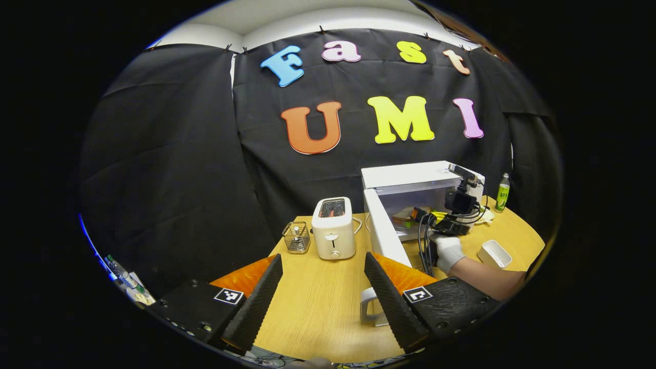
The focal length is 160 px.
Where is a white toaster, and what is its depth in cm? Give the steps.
Position in the image: (333, 213)
Opposite edges: (312, 230), (352, 227)
Span in pixels = √((352 − 312)² + (230 − 227)²) = 40 px
True span ≈ 11.5 cm
Distance = focal length × true span ÷ span in pixels = 160 × 11.5 ÷ 40 = 46.0 cm
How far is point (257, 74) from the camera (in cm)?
68.4
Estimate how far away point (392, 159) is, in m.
0.805
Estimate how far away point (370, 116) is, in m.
0.760
